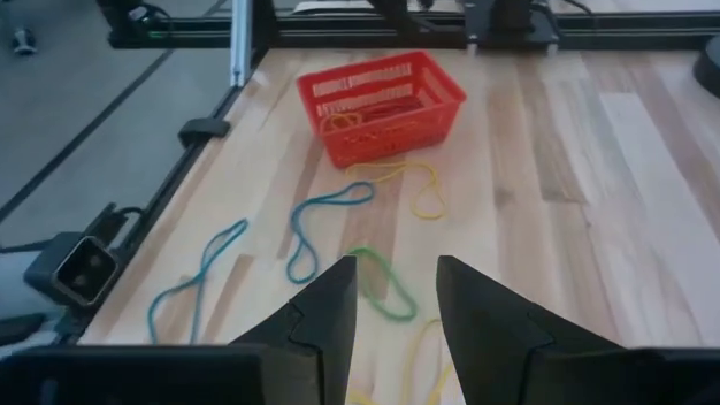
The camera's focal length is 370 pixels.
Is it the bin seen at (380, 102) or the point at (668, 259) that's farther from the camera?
Farther: the bin seen at (380, 102)
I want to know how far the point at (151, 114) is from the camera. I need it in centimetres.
Close to 203.1 centimetres.
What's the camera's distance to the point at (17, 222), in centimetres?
Roughly 156.3 centimetres.
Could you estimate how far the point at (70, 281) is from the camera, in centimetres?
The depth is 27.8 centimetres.
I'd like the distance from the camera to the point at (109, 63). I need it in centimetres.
Its depth is about 251.7 centimetres.
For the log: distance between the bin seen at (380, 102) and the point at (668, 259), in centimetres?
Somewhere around 31.9 centimetres.
